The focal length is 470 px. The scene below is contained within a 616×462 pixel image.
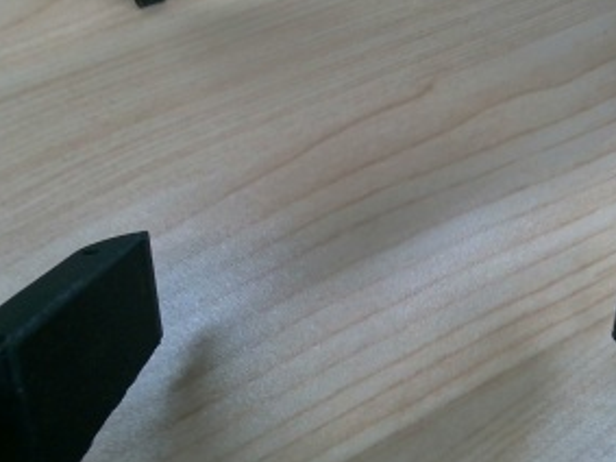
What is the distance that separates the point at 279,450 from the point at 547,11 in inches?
8.17

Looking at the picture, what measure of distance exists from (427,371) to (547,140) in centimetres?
10.0

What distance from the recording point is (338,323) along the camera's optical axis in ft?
0.465

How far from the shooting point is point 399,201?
160 mm

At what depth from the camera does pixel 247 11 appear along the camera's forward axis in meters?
0.200

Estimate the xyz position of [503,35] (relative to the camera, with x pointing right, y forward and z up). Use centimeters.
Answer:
(8.4, 19.5, 8.4)

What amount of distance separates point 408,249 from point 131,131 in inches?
4.18

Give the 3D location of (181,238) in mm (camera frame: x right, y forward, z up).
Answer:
(-40, 154, -2)

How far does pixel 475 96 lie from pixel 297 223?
0.291 feet

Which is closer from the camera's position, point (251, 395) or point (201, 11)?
point (251, 395)

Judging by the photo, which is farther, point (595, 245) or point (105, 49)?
point (105, 49)

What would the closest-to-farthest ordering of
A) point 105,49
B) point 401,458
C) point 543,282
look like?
point 401,458 → point 543,282 → point 105,49

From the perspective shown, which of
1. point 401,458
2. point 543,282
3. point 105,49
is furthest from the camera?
point 105,49

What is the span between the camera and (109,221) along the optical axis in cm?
15.7

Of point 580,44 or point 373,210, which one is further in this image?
point 580,44

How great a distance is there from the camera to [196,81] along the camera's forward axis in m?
0.183

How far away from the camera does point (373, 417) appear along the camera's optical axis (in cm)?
13.0

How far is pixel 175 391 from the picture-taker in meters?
0.134

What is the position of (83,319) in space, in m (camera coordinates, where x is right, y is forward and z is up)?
(-0.034, 0.075, -0.013)

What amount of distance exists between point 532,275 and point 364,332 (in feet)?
0.190

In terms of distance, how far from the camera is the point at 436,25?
7.79 inches

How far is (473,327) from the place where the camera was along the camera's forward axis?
5.55 inches

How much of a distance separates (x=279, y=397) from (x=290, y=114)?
0.328 feet
